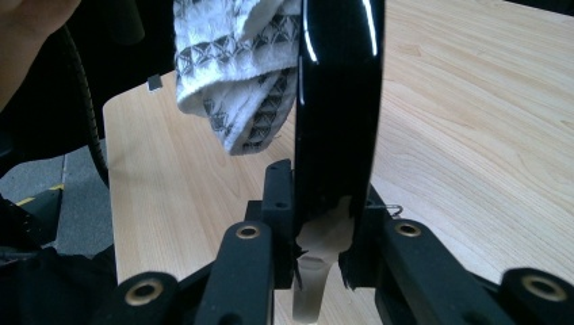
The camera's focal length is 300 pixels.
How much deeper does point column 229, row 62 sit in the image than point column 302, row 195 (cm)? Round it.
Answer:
That's about 8 cm.
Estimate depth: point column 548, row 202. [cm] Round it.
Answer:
Approximately 22 cm.
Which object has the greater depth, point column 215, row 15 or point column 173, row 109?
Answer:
I'd go with point column 173, row 109.
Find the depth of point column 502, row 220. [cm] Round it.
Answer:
Around 22 cm.
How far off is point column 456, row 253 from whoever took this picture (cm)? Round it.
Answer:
The depth is 21 cm.
